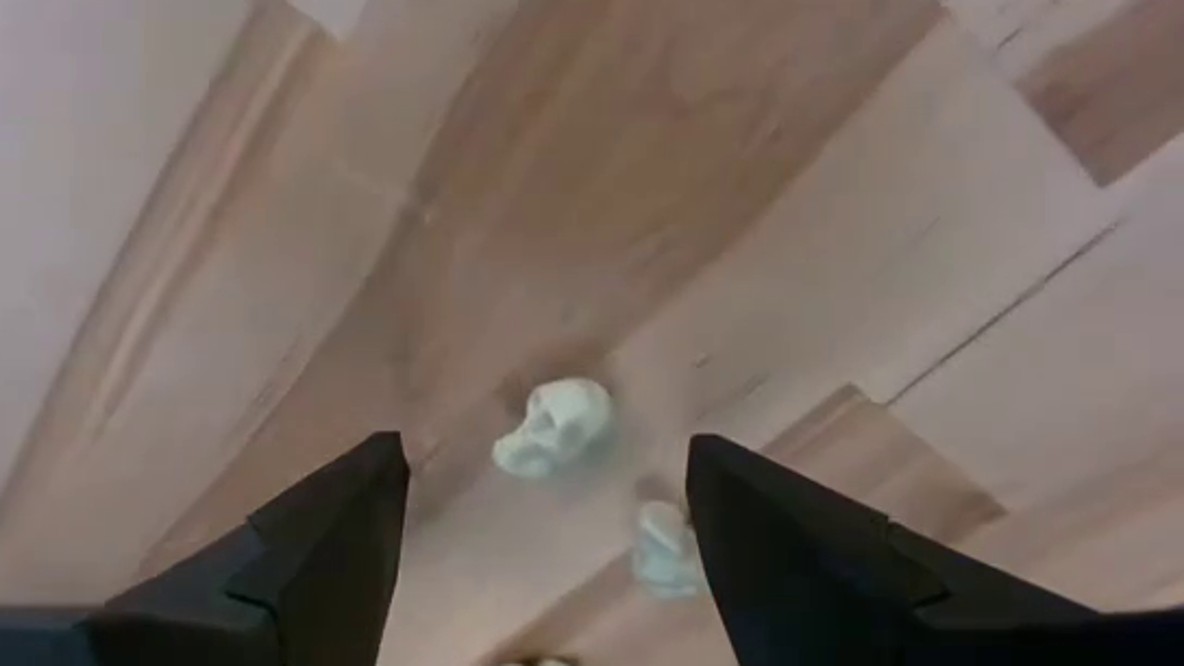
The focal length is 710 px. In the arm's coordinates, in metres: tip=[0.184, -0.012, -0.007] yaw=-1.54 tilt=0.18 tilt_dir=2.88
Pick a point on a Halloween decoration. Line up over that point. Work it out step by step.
Halloween decoration: pixel (551, 423)
Going straight down, the gripper lands at: (555, 426)
Offset right in the picture ~ -0.001 m
Offset up in the picture ~ 0.001 m
Picture right, in the arm's axes = (cos(yaw), sin(yaw)) = (cos(-1.54), sin(-1.54)) = (0.031, -1.000)
Picture up, in the arm's axes = (-sin(yaw), cos(yaw)) = (1.000, 0.031)
Move = offset right * picture right + offset up * picture up = -0.001 * (0.031, -1.000) + 0.001 * (1.000, 0.031) = (0.001, 0.001) m
Target = tip + move = (0.184, -0.012) + (0.001, 0.001) = (0.185, -0.011) m
Length of the move = sqrt(0.001**2 + 0.001**2) = 0.001 m
Already lined up (within 0.02 m)? 0.001 < 0.02, so yes
